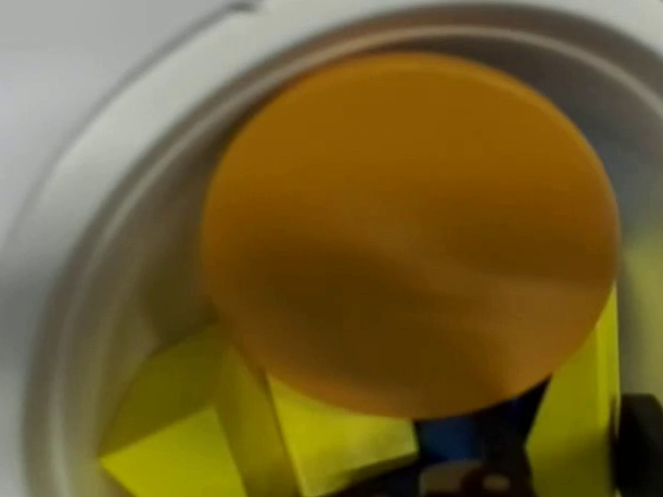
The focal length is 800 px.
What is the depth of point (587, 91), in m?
0.152
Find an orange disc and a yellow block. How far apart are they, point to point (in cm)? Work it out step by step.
Orange disc: pixel (409, 232), depth ≈ 13.5 cm
Yellow block: pixel (573, 424), depth ≈ 16.1 cm
Difference in the image plane ≈ 4.8 cm
Depth difference = 16.1 − 13.5 = 2.6 cm
Distance = √(difference in the image plane² + depth difference²) = √(4.8² + 2.6²) = 5.5 cm
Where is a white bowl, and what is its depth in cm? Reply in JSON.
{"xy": [578, 28], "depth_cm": 13.4}
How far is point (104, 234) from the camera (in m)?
0.124
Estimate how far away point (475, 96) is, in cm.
12.7
